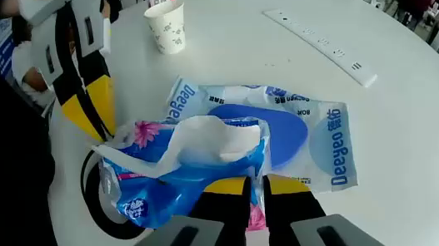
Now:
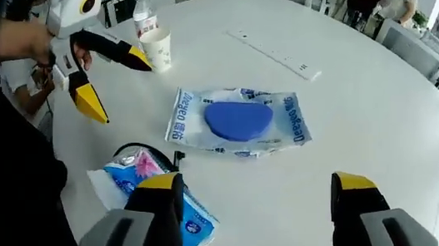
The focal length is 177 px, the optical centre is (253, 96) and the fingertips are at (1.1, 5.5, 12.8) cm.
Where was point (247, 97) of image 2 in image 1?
[275, 101]
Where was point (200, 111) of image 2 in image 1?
[202, 114]
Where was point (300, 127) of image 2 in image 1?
[345, 163]
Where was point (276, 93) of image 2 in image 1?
[319, 101]
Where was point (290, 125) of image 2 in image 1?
[330, 157]
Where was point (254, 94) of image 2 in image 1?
[285, 97]
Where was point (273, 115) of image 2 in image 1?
[308, 136]
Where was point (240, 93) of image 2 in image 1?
[265, 93]
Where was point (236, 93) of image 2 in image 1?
[260, 93]
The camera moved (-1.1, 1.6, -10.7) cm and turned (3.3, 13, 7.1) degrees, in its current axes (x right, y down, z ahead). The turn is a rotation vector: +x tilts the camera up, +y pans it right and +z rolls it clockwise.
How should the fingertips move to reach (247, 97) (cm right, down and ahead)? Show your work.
Same point in image 1: (275, 101)
Lens distortion: small
With the camera's turn undone = (275, 101) rotated by (-3.3, -13, -7.1) degrees = (236, 111)
Parallax in y = 111 - 97 = 14 px
Pixels from centre = 111 - 96 = 15 px
Depth = (focal length * move down - pixels from centre * move ahead) / parallax = (177 * 1.6 - 15 * (-10.7)) / 14 = (283.2 - (-160.5)) / 14 = 443.7 / 14 = 31.7 cm
Right of the camera = (x - centre x) * depth / focal length = (247 - 253) * 31.7 / 177 = -1.1 cm
Down from the camera = (y - centre y) * depth / focal length = (97 - 96) * 31.7 / 177 = 0.2 cm
From the fingertips = (right, down, depth) - fingertips = (-1.1, 0.2, 31.7) - (1.1, 5.5, 12.8) = (-2.2, -5.3, 18.9) cm
Between the fingers? no
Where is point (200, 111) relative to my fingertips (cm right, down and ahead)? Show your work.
Same point in image 1: (202, 114)
Lens distortion: small
With the camera's turn undone = (202, 114) rotated by (-3.3, -13, -7.1) degrees = (158, 136)
Parallax in x = 158 - 200 = -42 px
Pixels from centre = 158 - 253 = -95 px
Depth = (focal length * move right - pixels from centre * move ahead) / parallax = (177 * (-1.1) - (-95) * (-10.7)) / (-42) = (-194.7 - 1016.5) / (-42) = -1211.2 / (-42) = 28.8 cm
Right of the camera: about -8.9 cm
Down from the camera: about 2.7 cm
From the fingertips = (right, down, depth) - fingertips = (-8.9, 2.7, 28.8) - (1.1, 5.5, 12.8) = (-10.0, -2.8, 16.0) cm
Between the fingers? no
